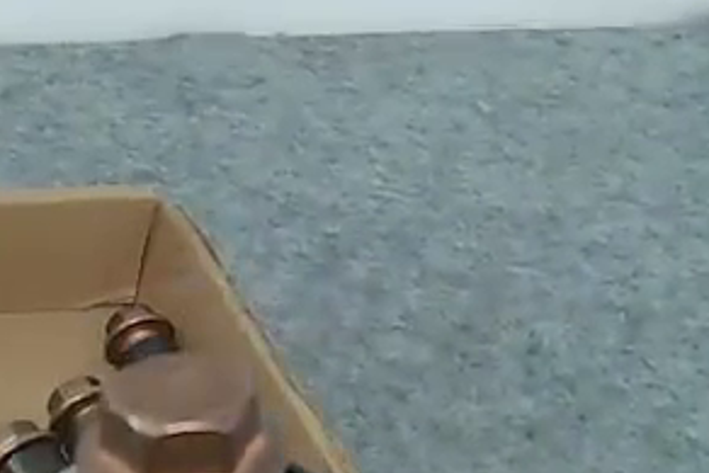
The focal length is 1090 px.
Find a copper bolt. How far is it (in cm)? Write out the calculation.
Location: (142, 331)
Opposite edges: (105, 342), (170, 321)
Apparent span = sqrt((170 - 105)**2 + (342 - 321)**2) = 68 px
Actual span ~ 1.9 cm
Depth = focal length * actual span / apparent span = 1090 * 1.9 / 68 = 30.5 cm
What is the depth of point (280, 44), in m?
0.483
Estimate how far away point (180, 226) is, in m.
0.306
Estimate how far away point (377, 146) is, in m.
0.446
